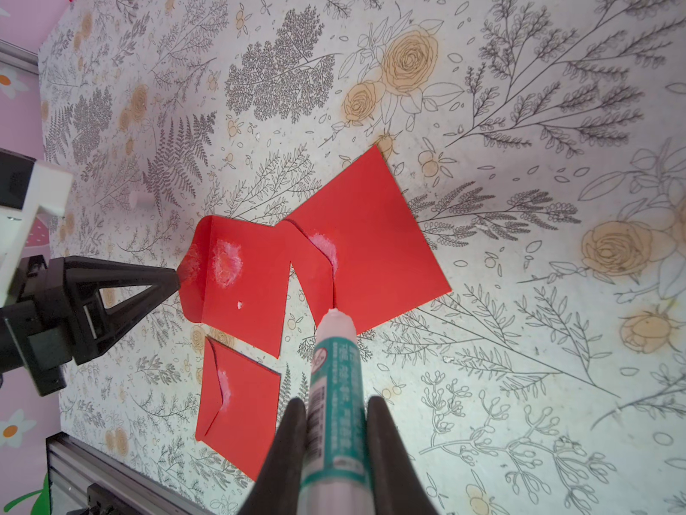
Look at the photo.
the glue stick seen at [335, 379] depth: 9 cm
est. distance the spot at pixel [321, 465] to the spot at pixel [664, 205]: 18 cm
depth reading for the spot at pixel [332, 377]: 9 cm
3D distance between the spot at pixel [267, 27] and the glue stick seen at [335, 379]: 27 cm
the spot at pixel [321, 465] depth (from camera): 7 cm
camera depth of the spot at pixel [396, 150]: 19 cm
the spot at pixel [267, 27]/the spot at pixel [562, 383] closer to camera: The spot at pixel [562, 383]
